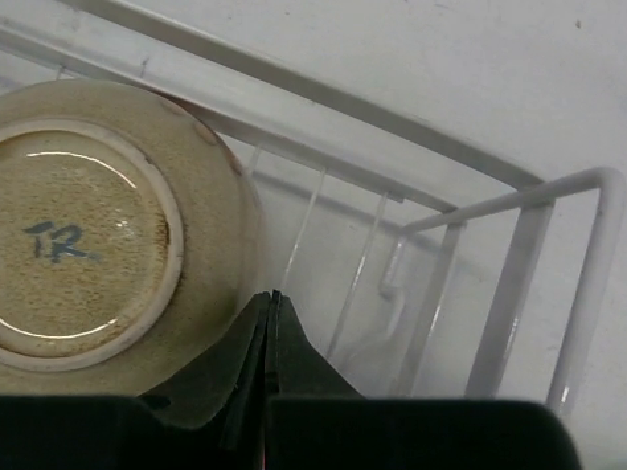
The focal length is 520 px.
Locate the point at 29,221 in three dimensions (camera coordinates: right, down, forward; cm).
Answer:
(-6.7, -0.3, 12.0)

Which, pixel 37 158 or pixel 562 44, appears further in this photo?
pixel 562 44

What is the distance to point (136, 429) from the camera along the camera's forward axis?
3.6 cm

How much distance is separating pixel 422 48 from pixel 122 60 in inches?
5.76

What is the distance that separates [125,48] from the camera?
0.771 feet

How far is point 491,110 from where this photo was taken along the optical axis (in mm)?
269

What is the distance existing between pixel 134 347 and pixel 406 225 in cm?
15.1

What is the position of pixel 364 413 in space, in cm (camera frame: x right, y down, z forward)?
(0.3, 1.1, 3.3)

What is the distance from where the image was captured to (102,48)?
233 mm

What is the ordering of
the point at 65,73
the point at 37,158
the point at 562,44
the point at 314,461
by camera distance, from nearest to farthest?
the point at 314,461, the point at 37,158, the point at 65,73, the point at 562,44

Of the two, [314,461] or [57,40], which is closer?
[314,461]

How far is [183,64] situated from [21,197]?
0.457ft

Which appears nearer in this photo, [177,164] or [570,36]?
[177,164]

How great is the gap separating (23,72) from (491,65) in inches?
8.90

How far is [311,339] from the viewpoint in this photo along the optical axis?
240mm

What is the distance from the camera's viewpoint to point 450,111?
26.5 cm

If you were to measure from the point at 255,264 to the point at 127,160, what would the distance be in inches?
1.99

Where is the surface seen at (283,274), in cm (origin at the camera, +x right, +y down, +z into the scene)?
(-1.4, 1.8, 24.0)

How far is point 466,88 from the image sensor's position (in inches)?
10.54

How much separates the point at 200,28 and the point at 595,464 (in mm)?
288

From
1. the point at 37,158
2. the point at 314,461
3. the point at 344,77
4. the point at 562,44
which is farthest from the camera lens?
the point at 562,44

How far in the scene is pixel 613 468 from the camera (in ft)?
0.86

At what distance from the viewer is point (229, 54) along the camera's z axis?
5.34 inches
